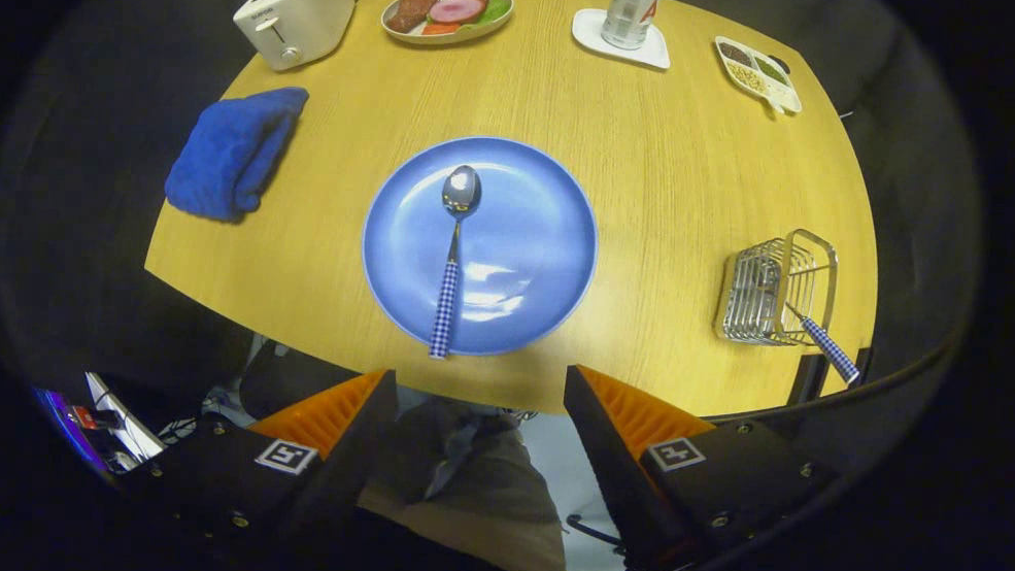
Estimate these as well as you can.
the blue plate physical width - 20.6 cm
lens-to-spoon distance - 29.8 cm
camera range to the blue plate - 30.1 cm
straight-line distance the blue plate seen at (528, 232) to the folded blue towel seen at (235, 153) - 33.0 cm
